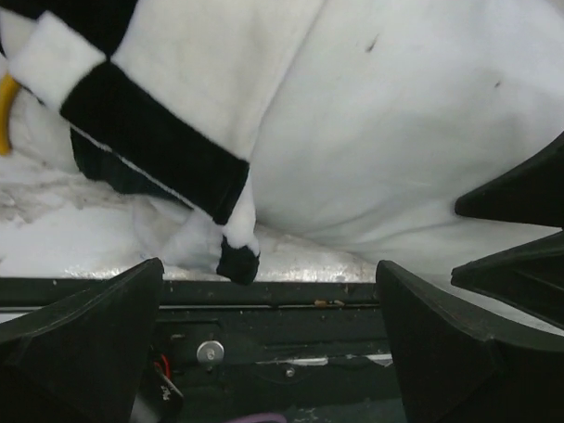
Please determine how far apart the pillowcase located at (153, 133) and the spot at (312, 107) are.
97 mm
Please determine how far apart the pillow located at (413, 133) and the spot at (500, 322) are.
213 mm
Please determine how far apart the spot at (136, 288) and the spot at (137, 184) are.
172 mm
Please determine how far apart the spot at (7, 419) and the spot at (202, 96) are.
164 mm
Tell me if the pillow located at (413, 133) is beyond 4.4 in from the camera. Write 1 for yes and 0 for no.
1
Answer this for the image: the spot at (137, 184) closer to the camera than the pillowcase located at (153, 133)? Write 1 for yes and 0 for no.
0
